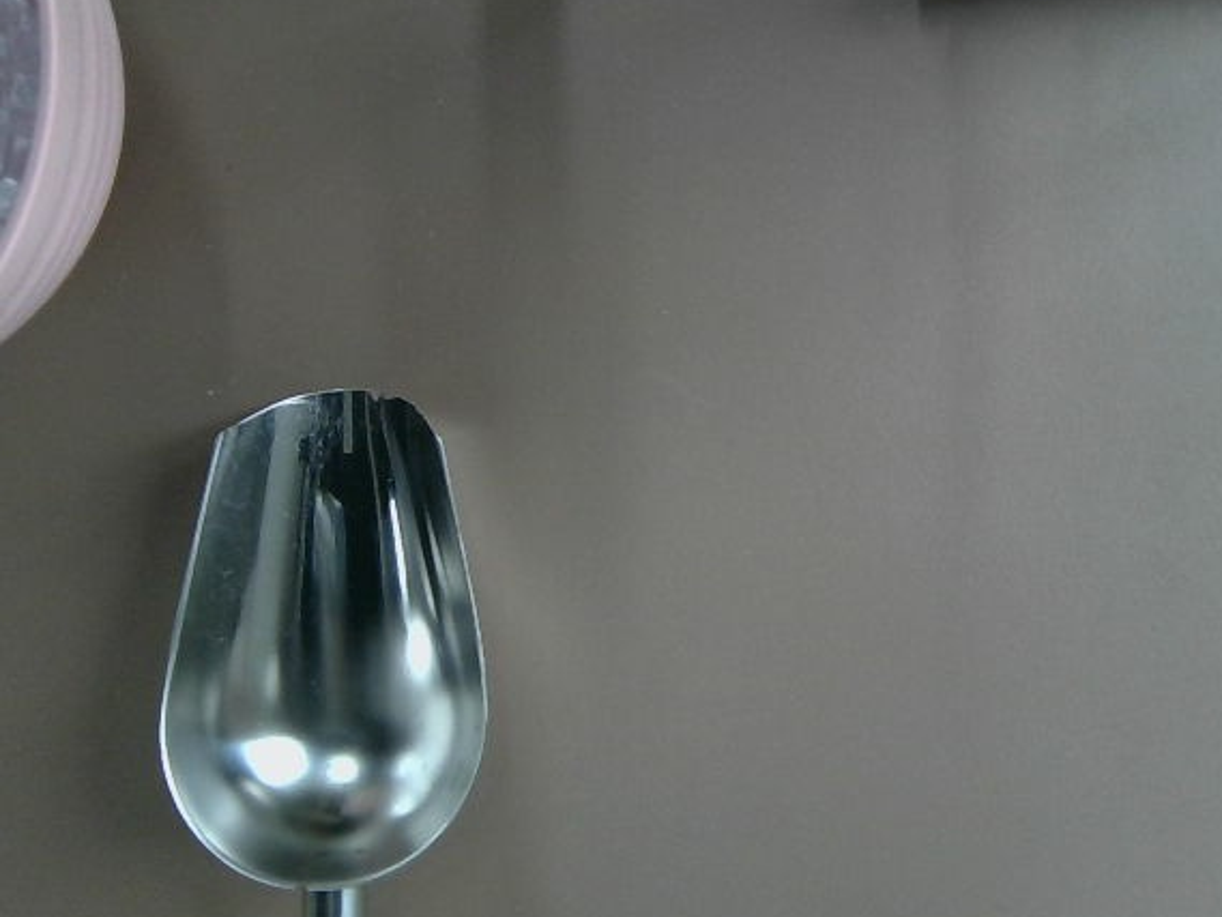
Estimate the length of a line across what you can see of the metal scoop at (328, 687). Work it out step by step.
True span: about 14.6 cm
Endpoints: (294, 885), (378, 399)
Span in the image = sqrt((378 - 294)^2 + (885 - 399)^2) = 493 px
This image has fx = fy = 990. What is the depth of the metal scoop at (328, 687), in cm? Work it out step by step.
Distance = focal length * true span / span in the image = 990 * 14.6 / 493 = 29.3 cm
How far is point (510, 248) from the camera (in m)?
0.32
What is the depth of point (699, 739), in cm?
33.9
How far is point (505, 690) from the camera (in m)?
0.34
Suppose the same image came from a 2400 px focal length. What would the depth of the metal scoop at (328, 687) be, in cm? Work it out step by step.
Distance = focal length * true span / span in the image = 2400 * 14.6 / 493 = 71.1 cm
